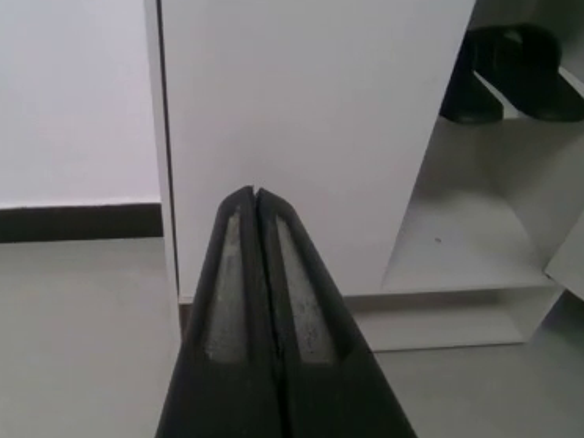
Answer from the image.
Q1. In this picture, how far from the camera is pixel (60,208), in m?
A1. 0.838 meters

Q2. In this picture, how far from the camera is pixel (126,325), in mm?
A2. 784 millimeters

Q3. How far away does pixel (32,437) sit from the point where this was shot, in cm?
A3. 63.9 centimeters

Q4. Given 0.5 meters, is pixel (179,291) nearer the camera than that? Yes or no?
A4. no

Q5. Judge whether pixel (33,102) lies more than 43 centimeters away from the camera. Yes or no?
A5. yes

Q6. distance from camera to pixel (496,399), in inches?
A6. 31.8 inches

